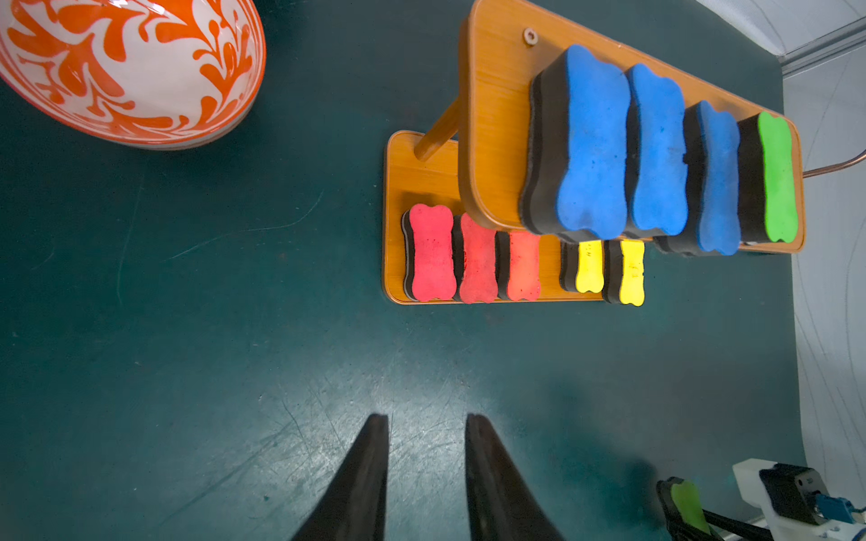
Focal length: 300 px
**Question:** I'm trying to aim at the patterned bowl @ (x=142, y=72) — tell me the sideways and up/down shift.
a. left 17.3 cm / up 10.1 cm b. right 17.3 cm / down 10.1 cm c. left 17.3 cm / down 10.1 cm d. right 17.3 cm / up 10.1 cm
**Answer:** a

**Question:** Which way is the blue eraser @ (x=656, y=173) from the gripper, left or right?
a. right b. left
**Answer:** a

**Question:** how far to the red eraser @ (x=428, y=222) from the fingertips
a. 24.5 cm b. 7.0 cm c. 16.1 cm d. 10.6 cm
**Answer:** c

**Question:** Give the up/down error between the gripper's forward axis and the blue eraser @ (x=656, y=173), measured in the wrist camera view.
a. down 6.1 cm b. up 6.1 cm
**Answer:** b

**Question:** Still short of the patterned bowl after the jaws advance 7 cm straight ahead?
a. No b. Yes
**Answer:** b

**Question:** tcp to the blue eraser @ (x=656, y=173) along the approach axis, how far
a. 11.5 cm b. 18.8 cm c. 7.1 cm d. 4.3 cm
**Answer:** c

